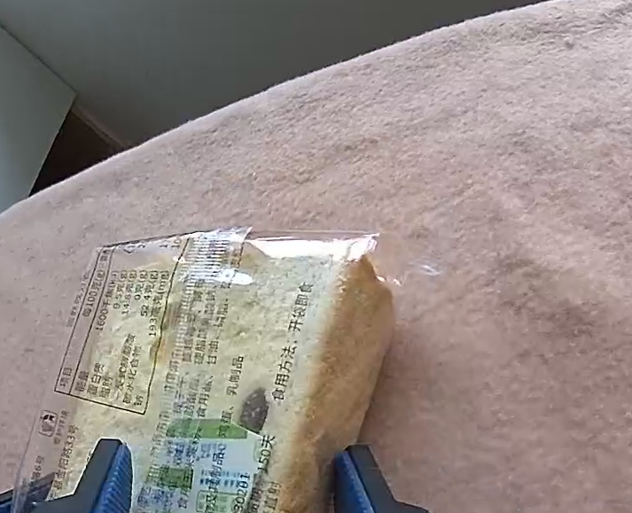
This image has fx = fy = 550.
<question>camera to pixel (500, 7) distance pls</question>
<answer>23.4 inches.</answer>
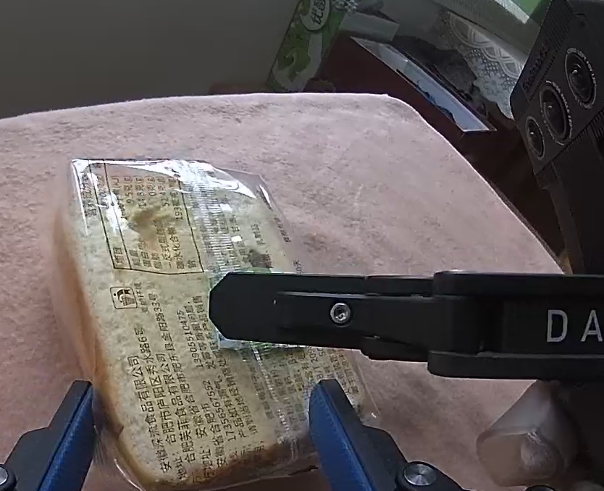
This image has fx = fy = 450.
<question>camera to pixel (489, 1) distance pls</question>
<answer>47.4 inches.</answer>
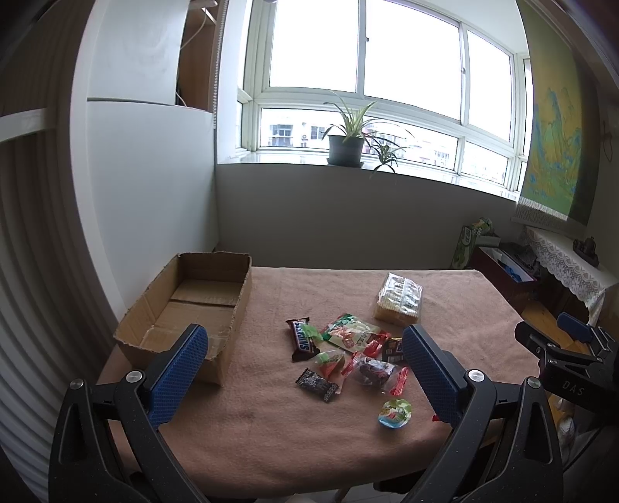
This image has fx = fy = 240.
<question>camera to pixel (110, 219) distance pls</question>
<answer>11.4 inches.</answer>
